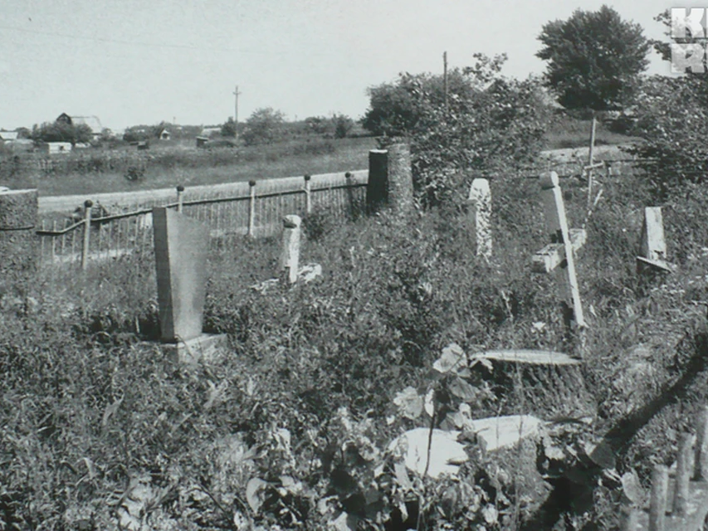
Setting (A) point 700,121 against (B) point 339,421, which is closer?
(B) point 339,421

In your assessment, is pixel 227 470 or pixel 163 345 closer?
pixel 227 470

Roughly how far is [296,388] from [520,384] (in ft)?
4.33

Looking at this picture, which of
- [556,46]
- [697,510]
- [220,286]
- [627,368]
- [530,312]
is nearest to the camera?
[697,510]

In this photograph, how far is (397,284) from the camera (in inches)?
221

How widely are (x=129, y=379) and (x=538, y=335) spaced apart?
2.75 m

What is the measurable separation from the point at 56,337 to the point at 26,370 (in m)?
0.44

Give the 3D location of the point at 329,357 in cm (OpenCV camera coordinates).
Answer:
(-15, 56, 457)

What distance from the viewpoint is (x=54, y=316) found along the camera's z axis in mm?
6230

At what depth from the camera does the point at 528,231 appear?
9300mm

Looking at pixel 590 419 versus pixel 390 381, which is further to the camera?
pixel 390 381

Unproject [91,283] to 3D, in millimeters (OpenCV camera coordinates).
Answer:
(-3244, 221, 9307)

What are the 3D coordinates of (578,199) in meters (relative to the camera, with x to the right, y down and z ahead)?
(3.97, -1.17, 13.36)

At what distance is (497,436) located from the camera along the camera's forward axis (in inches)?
113

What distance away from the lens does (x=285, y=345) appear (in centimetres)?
567

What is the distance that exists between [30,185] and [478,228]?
27.6 m

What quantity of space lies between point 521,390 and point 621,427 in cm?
54

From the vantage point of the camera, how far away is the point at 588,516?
263 centimetres

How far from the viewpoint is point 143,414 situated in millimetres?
4088

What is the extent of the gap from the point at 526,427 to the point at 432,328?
1.96m

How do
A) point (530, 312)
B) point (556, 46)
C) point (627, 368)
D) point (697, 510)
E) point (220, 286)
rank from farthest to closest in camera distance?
1. point (556, 46)
2. point (220, 286)
3. point (530, 312)
4. point (627, 368)
5. point (697, 510)

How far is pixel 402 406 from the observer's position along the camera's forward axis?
2.78 m

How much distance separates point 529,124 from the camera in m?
14.4
